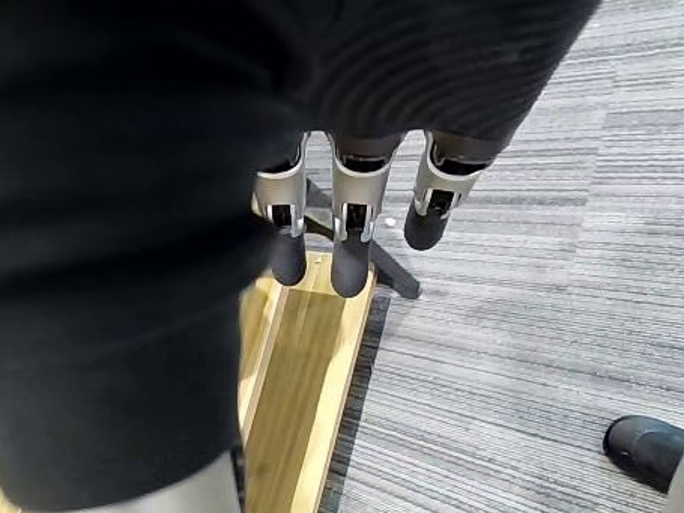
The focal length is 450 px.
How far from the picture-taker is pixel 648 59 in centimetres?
60.7

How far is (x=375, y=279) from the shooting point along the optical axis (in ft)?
1.910

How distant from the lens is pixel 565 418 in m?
0.510

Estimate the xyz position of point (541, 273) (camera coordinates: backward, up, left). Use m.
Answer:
(-0.578, -0.022, -0.247)

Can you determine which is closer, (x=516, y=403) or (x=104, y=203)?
(x=104, y=203)

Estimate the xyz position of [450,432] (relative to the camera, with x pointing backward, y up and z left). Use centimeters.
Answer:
(-56.2, -22.4, -13.7)

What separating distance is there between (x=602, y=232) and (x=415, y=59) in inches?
22.85

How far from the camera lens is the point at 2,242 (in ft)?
0.133

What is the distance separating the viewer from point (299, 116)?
0.066 metres

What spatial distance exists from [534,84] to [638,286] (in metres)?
0.541

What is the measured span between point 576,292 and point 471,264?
131 mm

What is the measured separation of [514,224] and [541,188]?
5.6cm

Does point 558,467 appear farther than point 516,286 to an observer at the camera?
No

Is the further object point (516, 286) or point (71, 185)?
point (516, 286)

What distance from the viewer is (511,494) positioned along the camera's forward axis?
509 mm

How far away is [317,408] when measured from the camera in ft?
1.813

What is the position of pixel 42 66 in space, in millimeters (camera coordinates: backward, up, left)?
(-37, 15, 24)

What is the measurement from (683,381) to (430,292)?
11.53 inches

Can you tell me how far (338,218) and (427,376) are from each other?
487 mm

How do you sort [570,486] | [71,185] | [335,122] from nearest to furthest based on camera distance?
[71,185] < [335,122] < [570,486]

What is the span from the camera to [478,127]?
0.304 feet

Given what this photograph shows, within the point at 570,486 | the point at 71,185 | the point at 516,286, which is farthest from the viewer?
the point at 516,286

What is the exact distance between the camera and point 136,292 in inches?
1.81
